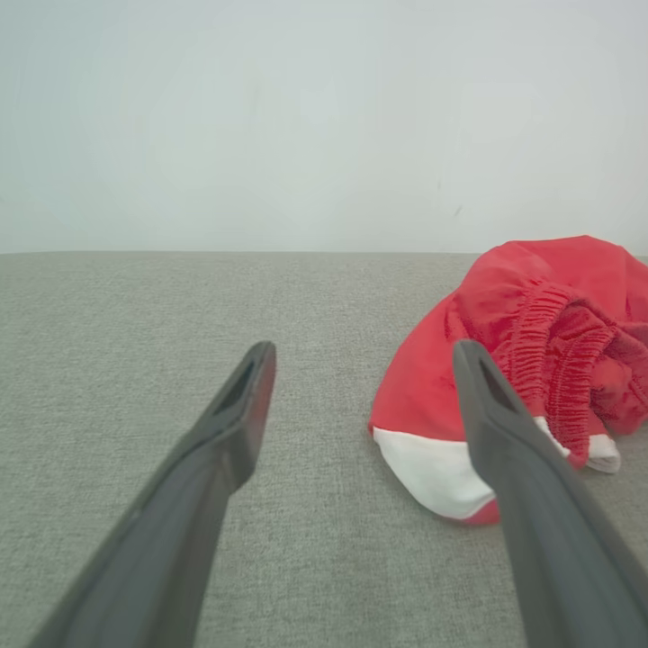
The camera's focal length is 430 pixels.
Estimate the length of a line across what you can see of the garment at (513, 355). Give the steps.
Real span ≈ 12.5 cm
Edges: (459, 286), (607, 473)
Span in the image = sqrt((607 - 459)^2 + (473 - 286)^2) = 238 px
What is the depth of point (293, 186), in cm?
56.4
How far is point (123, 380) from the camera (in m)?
0.247
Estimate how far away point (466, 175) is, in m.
0.590
